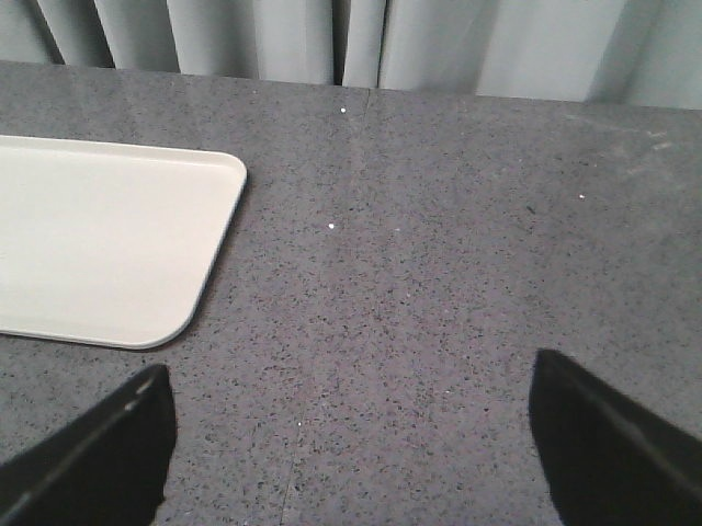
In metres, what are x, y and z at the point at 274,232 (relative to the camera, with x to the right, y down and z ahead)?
(-0.063, -0.015, 0.468)

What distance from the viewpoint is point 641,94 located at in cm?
62.7

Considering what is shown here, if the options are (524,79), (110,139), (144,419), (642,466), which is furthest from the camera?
(524,79)

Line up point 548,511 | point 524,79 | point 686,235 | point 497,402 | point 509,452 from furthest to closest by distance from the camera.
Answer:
point 524,79, point 686,235, point 497,402, point 509,452, point 548,511

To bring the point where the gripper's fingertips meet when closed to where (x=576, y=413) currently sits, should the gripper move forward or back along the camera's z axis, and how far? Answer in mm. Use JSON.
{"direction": "back", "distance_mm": 22}

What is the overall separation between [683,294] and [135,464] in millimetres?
444

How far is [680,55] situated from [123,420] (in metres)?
0.68

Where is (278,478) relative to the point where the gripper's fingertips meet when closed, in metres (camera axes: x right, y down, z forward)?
(-0.045, 0.105, 0.210)

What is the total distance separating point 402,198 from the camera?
50.0cm

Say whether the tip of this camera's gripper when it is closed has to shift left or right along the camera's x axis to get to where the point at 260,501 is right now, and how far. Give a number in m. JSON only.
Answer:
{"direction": "left", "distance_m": 0.054}

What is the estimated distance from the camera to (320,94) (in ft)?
2.04

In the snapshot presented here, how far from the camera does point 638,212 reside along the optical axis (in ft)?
1.60

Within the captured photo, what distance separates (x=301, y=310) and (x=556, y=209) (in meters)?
0.25

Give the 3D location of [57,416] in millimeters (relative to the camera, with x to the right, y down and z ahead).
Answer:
(-187, 108, 352)

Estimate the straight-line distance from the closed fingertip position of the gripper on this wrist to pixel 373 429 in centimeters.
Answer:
24.5

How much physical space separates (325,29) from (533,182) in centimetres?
28.5

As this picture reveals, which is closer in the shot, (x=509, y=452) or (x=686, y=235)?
(x=509, y=452)

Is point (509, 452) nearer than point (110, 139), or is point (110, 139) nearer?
point (509, 452)

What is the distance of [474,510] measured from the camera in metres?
0.31

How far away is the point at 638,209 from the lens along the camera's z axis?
0.49 meters

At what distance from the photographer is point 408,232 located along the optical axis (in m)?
0.47

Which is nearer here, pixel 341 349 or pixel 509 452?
pixel 509 452

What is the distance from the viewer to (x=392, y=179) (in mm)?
518

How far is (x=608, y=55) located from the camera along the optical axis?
581 mm

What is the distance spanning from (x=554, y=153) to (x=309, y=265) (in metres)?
0.28

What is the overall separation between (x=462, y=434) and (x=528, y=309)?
11.8 cm

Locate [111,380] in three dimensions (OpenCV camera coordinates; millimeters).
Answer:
(-161, 89, 370)
